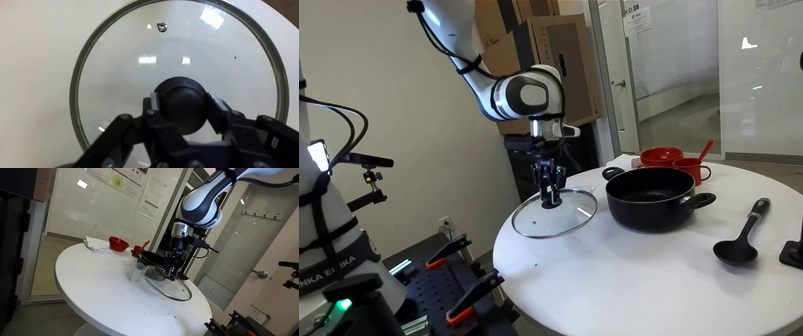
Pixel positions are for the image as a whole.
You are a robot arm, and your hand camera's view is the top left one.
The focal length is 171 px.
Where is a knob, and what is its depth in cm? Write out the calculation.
Position in the image: (183, 105)
Opposite edges: (176, 76), (192, 133)
Size in the image = √((192 - 176)² + (133 - 76)²) = 59 px
Real size ≈ 5.6 cm
Distance from the camera = focal length × real size / size in the image = 171 × 5.6 / 59 = 16.2 cm
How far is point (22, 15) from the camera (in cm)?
30.0
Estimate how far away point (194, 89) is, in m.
0.16
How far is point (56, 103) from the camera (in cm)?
31.4
